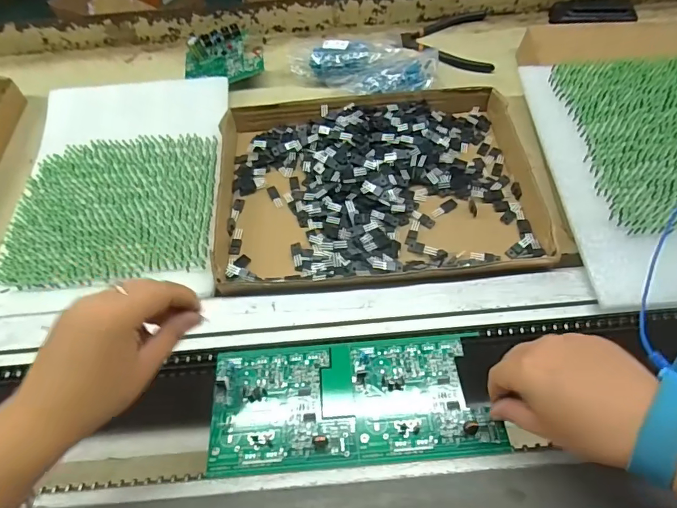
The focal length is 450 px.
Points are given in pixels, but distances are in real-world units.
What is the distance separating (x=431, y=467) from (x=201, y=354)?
8.07 inches

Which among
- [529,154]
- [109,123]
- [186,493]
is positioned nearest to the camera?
[186,493]

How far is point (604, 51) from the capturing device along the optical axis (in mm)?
544

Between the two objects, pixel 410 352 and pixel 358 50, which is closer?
pixel 410 352

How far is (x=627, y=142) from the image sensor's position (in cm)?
45.0

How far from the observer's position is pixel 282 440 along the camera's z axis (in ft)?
1.106

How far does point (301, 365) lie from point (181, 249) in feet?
0.569

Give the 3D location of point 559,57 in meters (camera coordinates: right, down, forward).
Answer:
(0.266, -0.236, 0.542)

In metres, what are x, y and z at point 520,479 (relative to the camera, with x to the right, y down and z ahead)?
(0.122, 0.151, 0.302)

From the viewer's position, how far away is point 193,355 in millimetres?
385

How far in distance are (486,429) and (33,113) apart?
64.0cm

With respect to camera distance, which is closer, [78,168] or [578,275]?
[578,275]

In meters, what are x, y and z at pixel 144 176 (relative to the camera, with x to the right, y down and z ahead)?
(-0.214, -0.085, 0.496)

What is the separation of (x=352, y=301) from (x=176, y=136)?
29.2 centimetres

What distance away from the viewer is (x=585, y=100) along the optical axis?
1.572 ft

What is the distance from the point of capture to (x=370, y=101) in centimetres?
52.0

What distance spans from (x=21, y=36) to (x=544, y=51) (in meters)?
0.697

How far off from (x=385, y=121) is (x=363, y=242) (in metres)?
0.151

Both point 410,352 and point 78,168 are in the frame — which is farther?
point 78,168

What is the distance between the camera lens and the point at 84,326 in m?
0.257

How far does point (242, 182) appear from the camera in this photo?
49.0 cm

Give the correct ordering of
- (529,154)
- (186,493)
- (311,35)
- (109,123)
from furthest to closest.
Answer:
(311,35), (109,123), (529,154), (186,493)

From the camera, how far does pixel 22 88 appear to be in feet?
1.957
